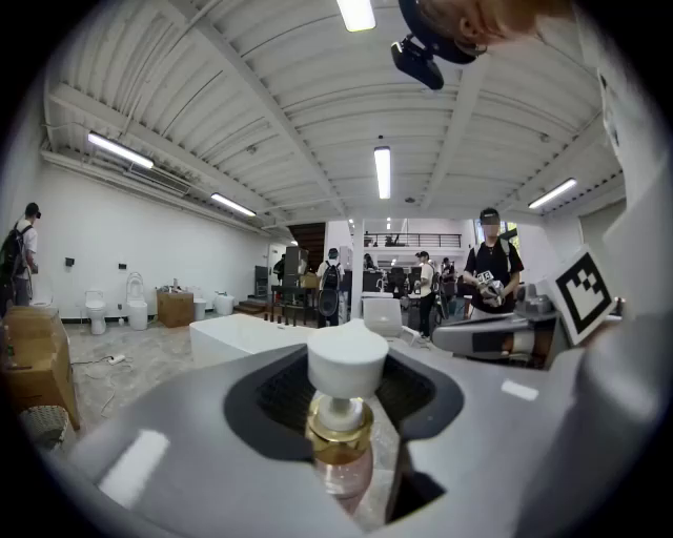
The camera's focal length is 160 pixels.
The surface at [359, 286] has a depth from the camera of 12.0 feet.
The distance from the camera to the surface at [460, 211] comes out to 10.3 feet.
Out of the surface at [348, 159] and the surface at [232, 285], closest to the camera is the surface at [348, 159].
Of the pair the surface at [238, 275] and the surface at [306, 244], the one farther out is the surface at [306, 244].
